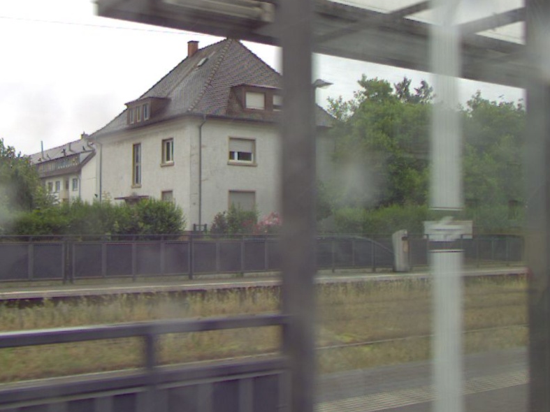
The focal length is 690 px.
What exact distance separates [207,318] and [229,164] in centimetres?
2839

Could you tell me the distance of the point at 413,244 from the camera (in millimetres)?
19950

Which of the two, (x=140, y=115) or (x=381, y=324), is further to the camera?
(x=140, y=115)

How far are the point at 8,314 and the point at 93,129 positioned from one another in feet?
120

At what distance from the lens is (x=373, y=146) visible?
33818 mm

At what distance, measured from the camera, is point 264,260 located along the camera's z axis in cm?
1648

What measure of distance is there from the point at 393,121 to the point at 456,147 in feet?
10.3

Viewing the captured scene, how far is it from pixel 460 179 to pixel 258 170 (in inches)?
453

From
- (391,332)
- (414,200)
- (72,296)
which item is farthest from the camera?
(414,200)

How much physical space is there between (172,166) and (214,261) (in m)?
22.8

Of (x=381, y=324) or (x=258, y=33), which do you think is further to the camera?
(x=381, y=324)

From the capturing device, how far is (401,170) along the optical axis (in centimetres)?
3462

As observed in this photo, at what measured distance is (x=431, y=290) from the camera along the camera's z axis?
50.2 ft

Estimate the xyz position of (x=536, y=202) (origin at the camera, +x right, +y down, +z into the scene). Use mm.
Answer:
(1073, -18, 3137)

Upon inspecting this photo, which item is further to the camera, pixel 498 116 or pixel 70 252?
pixel 498 116

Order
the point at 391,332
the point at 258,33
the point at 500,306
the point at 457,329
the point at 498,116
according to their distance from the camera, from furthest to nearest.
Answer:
the point at 498,116, the point at 500,306, the point at 457,329, the point at 391,332, the point at 258,33

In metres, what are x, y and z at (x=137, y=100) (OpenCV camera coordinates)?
(-8.40, -6.25, 41.33)

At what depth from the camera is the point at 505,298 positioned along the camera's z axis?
44.7ft

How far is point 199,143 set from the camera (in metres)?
37.1

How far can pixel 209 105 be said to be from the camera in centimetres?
3715

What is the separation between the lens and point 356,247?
18429mm

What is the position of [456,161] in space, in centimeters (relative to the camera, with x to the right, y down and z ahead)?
(800, -193, 3312)

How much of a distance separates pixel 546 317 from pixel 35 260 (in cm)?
1122
